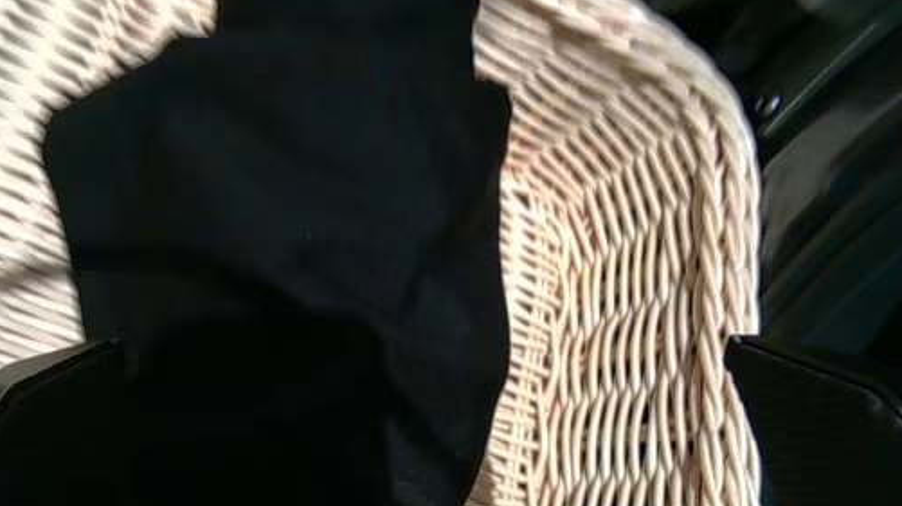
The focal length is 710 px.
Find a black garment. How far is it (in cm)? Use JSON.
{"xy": [267, 352], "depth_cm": 13.8}
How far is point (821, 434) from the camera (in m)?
0.082
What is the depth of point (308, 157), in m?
0.149
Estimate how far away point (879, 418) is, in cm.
7.3
